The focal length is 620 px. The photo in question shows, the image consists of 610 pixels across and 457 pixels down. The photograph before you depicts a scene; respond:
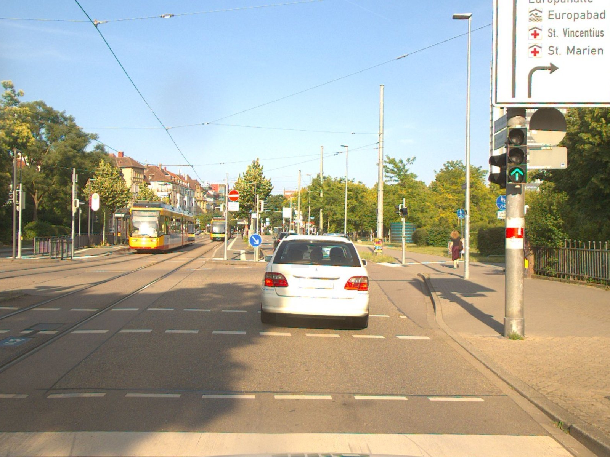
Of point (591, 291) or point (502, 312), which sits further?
point (591, 291)

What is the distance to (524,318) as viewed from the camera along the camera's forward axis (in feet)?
37.0

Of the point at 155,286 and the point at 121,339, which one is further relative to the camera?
the point at 155,286

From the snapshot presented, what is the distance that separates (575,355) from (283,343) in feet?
12.5

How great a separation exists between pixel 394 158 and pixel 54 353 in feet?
178

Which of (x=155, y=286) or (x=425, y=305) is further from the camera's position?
(x=155, y=286)

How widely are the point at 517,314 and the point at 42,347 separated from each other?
27.5 ft

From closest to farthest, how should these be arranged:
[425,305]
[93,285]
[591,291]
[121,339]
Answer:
[121,339] < [425,305] < [591,291] < [93,285]

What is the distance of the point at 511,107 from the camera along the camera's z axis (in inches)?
378

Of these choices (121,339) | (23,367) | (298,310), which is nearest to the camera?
(23,367)

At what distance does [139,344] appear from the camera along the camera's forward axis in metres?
7.99

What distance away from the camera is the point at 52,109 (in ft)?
206

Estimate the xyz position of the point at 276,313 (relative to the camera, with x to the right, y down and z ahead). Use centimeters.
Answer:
(-42, 120, 909)

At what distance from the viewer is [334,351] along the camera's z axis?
799 centimetres

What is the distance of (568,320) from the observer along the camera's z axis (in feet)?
35.7

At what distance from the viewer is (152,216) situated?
1609 inches

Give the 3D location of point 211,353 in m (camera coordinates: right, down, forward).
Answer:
(-1.17, 1.48, 7.62)

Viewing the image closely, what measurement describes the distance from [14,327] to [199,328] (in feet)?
9.31

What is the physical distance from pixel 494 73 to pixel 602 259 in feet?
32.0

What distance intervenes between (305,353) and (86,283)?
11.3m

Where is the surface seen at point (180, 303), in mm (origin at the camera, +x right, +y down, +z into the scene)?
(-2576, 1485, 12699)

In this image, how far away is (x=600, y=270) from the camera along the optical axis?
20085 mm

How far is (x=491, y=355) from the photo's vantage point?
8.00 meters
